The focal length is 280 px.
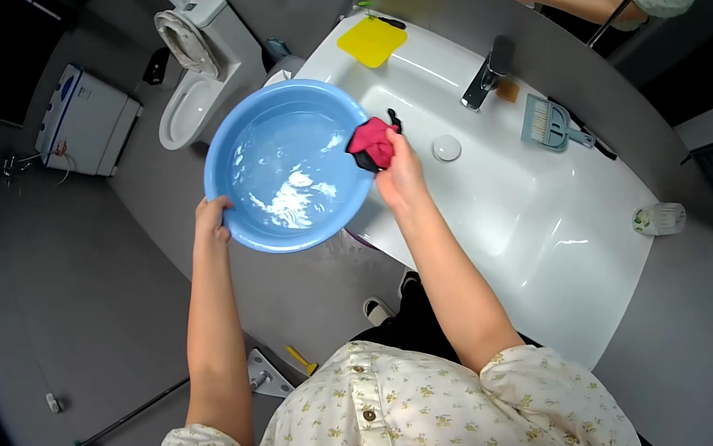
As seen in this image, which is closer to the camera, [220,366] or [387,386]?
[387,386]

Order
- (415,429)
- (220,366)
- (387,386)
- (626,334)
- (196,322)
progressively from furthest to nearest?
1. (626,334)
2. (196,322)
3. (220,366)
4. (387,386)
5. (415,429)

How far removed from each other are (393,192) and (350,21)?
51.4 cm

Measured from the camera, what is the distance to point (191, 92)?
119.4 centimetres

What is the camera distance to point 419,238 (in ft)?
1.20

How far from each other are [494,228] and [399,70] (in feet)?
1.47

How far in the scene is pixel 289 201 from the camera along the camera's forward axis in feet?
1.77

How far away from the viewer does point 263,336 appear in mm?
1499

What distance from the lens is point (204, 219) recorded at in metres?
0.43

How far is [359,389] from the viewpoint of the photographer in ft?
0.80

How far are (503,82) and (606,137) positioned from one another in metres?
0.29

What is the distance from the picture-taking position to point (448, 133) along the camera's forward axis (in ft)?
2.21

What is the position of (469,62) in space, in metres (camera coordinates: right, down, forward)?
(0.260, -0.389, 0.556)

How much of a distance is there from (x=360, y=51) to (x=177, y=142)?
1.10 meters

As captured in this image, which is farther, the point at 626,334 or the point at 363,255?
the point at 363,255

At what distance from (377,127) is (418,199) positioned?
0.425 feet

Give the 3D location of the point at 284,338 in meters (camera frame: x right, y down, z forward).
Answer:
(-0.419, 0.645, 1.475)

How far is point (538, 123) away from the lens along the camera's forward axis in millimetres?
500

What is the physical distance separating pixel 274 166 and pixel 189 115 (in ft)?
3.47

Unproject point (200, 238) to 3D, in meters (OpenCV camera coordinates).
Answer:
(-0.257, 0.023, 0.411)

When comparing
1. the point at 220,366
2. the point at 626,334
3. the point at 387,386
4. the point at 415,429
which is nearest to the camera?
the point at 415,429

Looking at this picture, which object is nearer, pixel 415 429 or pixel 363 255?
pixel 415 429

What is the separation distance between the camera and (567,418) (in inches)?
4.46
